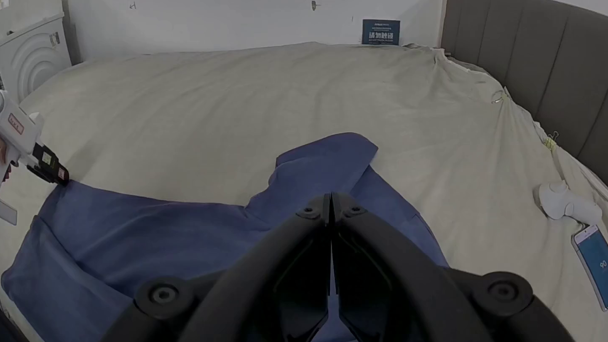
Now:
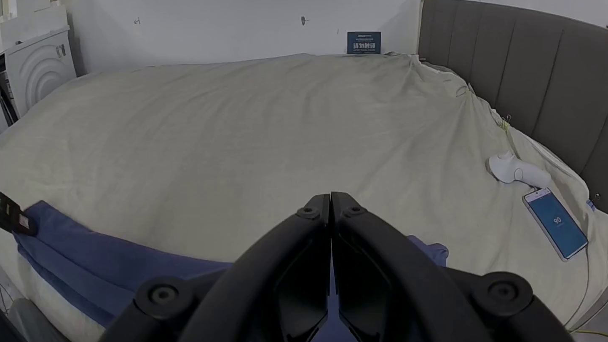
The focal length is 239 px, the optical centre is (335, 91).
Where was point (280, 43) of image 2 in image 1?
[287, 30]
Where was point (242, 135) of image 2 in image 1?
[236, 148]
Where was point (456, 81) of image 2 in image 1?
[490, 83]
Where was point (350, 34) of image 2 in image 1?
[366, 22]
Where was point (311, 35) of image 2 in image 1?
[321, 22]
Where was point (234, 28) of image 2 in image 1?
[236, 12]
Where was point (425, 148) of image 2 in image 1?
[466, 173]
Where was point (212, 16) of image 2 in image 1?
[212, 0]
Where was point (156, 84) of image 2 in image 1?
[147, 76]
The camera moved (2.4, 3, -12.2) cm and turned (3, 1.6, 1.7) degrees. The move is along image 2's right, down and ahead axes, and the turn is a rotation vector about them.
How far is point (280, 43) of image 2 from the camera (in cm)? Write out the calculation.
In image 1: (287, 30)
Lens distortion: small
With the camera's turn undone = (287, 30) rotated by (-3, -1.6, -1.7) degrees = (279, 44)
Parallax in x = 279 − 280 = -1 px, too small to triangulate
Depth ≈ 117.7 cm
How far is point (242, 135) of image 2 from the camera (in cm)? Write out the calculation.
In image 1: (236, 148)
Lens distortion: too large to triangulate
Depth ≈ 51.4 cm
